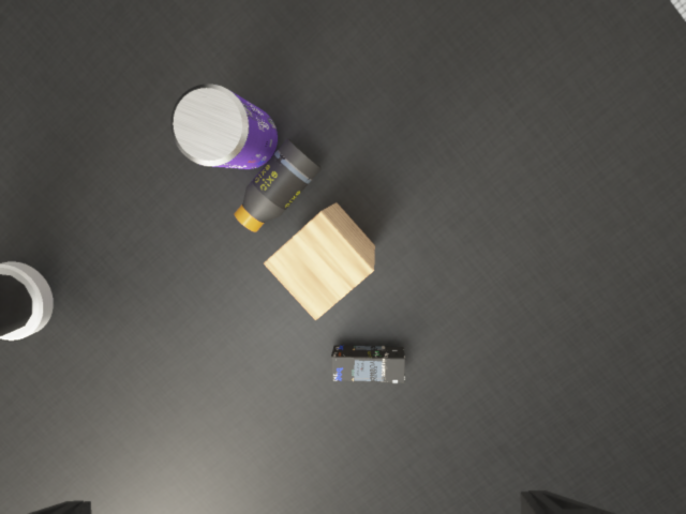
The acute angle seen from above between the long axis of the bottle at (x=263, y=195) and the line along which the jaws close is 46°.
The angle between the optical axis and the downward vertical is 10°.
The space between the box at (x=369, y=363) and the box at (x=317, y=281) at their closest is 2.9 in.
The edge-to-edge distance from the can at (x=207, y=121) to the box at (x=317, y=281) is 3.2 in.
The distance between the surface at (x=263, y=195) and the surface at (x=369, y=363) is 8.2 in.
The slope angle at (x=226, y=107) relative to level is 0°.
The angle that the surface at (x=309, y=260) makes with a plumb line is 90°.
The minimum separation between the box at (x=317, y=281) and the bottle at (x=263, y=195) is 1.1 in.
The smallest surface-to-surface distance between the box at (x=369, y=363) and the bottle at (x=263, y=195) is 6.1 in.
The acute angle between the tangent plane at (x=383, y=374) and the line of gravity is 90°.
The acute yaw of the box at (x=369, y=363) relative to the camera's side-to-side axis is 0°.
